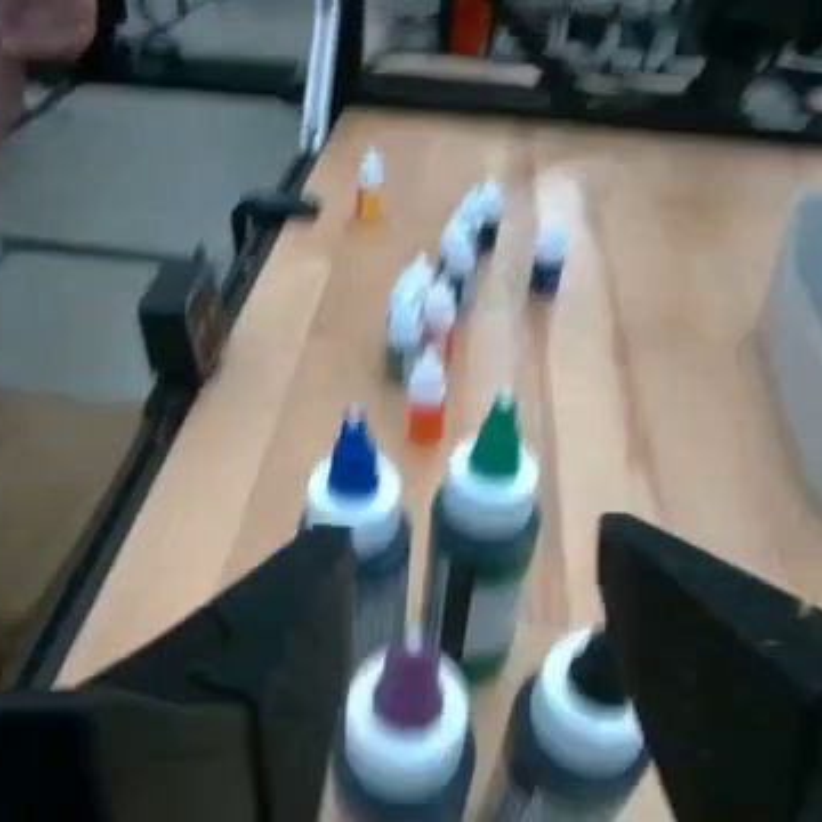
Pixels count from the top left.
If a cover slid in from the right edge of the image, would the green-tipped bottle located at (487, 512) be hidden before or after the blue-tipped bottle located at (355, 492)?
Before

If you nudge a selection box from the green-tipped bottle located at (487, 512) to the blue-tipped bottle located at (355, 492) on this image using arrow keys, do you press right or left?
Left

